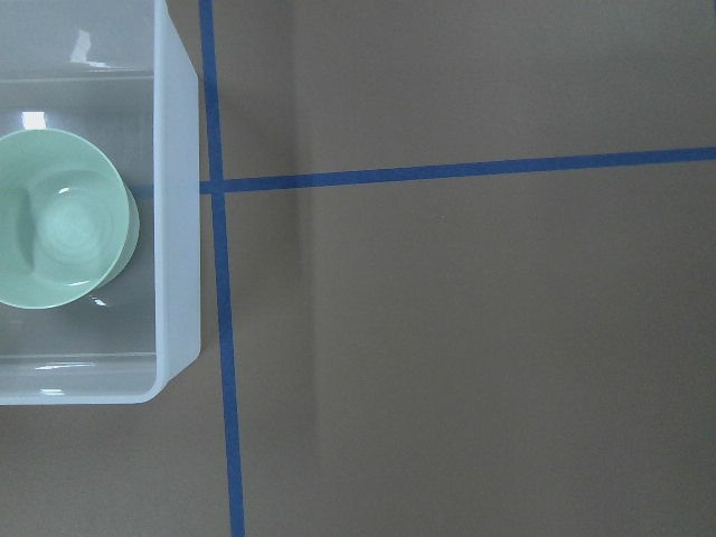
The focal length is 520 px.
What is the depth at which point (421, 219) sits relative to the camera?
1.263ft

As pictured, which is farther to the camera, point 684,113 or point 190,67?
point 684,113

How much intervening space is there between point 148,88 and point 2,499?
1.040 feet

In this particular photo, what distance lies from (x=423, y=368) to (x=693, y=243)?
0.730ft

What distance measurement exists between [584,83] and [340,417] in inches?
12.18

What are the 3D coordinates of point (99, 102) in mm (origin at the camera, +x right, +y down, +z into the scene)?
(-193, -126, 387)

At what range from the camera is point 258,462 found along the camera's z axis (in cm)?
37.6

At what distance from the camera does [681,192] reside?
0.39 meters

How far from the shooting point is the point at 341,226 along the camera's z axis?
0.39 meters

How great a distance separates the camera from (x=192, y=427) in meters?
0.38

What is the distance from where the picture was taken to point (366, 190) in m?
0.39

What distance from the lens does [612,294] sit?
0.39 m

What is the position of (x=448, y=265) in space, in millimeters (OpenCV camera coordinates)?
(66, -4, 383)

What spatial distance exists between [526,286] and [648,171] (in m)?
0.13

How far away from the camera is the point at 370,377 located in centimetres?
38.0

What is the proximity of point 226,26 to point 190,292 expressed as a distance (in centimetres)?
20.3

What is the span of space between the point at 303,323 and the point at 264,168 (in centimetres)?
11.9

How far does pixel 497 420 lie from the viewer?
0.38 metres

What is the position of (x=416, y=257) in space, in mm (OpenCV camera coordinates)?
(43, -10, 384)
